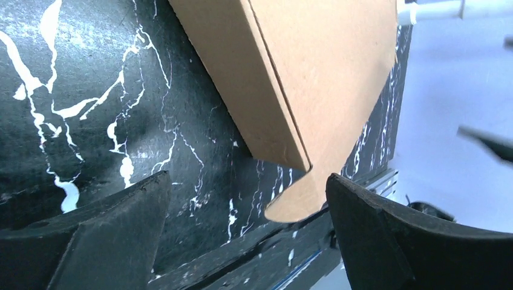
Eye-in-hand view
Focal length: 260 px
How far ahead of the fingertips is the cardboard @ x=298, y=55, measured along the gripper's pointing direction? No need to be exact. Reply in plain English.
To be level with the cardboard @ x=298, y=55, the gripper must still advance 3 inches.
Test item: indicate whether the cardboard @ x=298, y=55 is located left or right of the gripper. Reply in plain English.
To grasp the cardboard @ x=298, y=55, the jaws have to slide right.
